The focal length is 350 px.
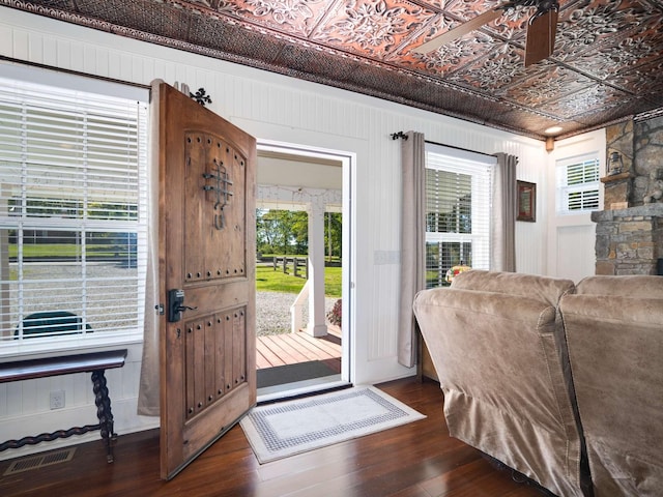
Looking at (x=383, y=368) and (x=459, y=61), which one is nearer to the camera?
(x=459, y=61)

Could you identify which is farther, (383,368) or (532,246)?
(532,246)

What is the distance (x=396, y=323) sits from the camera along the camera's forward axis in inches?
141

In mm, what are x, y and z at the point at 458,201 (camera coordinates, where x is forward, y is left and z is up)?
(4215, -1510, 561)

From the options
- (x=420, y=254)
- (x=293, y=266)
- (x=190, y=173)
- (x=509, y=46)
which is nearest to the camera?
(x=190, y=173)

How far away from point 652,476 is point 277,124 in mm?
3048

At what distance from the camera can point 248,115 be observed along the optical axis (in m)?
2.89

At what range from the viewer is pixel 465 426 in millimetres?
2074

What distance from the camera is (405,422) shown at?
103 inches

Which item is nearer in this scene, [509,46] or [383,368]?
[509,46]

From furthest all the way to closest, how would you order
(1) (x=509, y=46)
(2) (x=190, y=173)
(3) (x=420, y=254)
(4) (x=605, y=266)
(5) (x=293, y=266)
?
(5) (x=293, y=266) > (4) (x=605, y=266) > (3) (x=420, y=254) > (1) (x=509, y=46) > (2) (x=190, y=173)

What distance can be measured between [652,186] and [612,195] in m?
0.35

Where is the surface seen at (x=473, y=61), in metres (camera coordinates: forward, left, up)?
(2.92, -1.17, 1.54)

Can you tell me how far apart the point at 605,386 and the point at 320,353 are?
3.44 m

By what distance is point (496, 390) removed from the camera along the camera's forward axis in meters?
1.80

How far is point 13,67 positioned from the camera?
2146 mm

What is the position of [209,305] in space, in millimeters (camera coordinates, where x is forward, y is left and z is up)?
(2316, 796, -376)

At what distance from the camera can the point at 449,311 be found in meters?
1.83

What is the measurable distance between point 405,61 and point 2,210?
3.02m

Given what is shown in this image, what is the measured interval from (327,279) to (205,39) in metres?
5.47

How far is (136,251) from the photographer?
8.38 feet

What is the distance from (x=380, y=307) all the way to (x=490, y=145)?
98.4 inches

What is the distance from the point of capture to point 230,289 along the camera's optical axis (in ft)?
8.30
